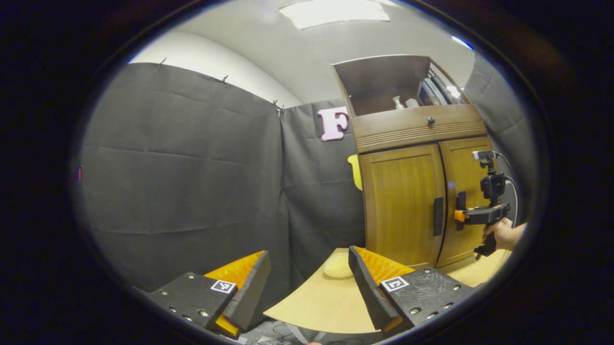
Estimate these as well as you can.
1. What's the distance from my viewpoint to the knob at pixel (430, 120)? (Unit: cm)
Approximately 36 cm
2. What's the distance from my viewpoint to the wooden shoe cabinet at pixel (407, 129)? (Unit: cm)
Approximately 40 cm
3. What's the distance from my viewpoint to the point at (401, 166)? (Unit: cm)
Approximately 41 cm
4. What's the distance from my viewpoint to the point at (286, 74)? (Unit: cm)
Approximately 221 cm
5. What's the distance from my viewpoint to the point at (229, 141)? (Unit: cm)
Approximately 96 cm
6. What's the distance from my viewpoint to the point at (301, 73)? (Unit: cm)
Approximately 219 cm
